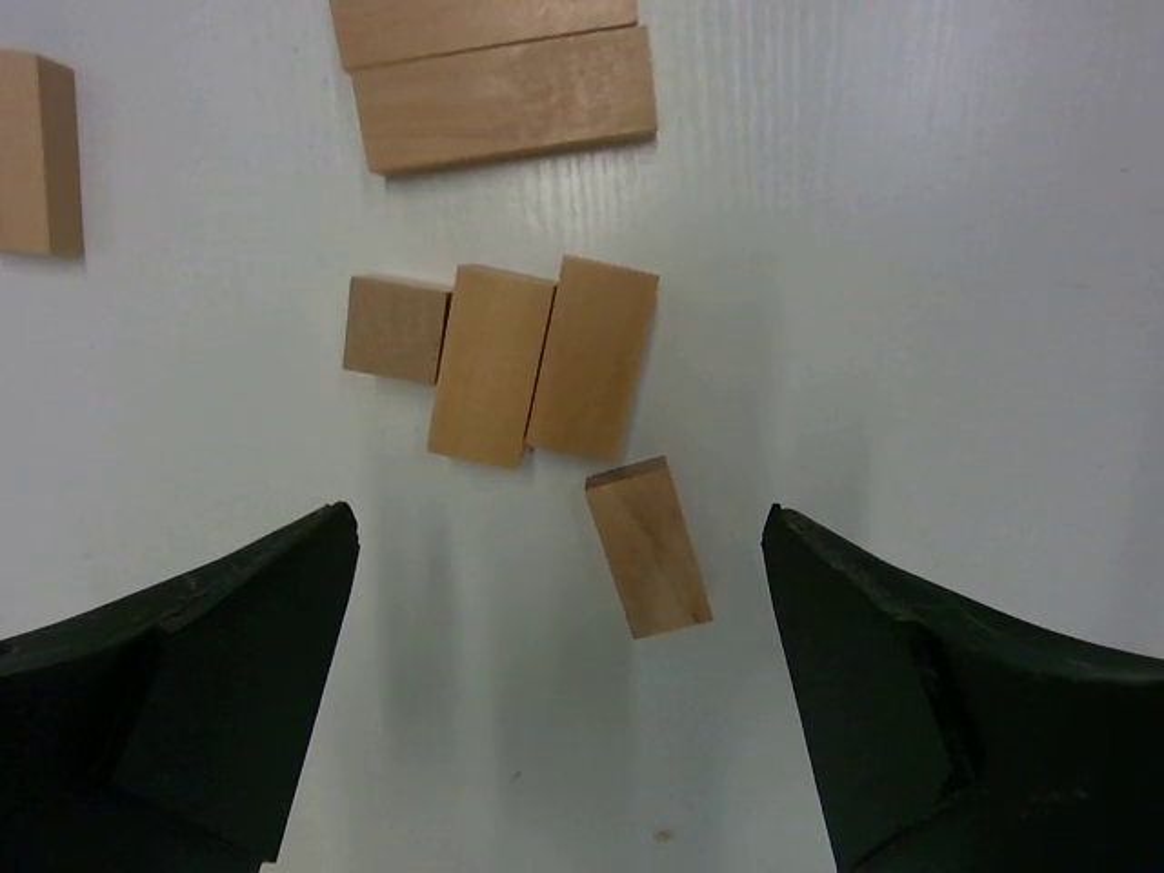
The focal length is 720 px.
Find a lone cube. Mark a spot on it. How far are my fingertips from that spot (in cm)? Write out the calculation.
Where the fingertips would meet: pixel (556, 526), depth ≈ 14.9 cm
Lone cube: pixel (37, 128), depth ≈ 18.4 cm
Ahead = object depth - fingertip depth = 18.4 - 14.9 = 3.5 cm
Right of the fingertips ≈ -13.7 cm
Down from the fingertips ≈ -9.9 cm
Straight-line distance = sqrt(ahead^2 + right^2 + down^2) = sqrt(3.5^2 + (-13.7)^2 + (-9.9)^2) = 17.3 cm
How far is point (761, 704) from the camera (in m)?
0.233
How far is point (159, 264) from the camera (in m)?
0.203
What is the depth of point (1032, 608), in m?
0.221
